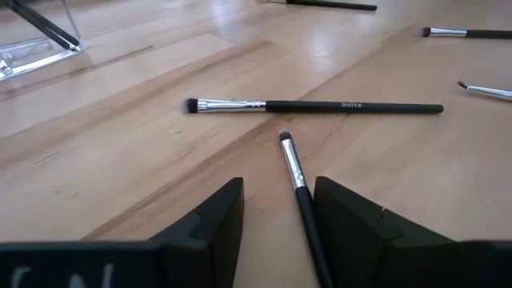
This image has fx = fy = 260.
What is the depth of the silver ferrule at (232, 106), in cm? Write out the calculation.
True size ≈ 3.5 cm
Edges: (198, 106), (265, 106)
Size in the image = 265 − 198 = 67 px
Depth = focal length × true size ÷ size in the image = 260 × 3.5 ÷ 67 = 13.6 cm
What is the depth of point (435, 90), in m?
0.147
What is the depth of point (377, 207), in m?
0.077
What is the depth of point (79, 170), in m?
0.113
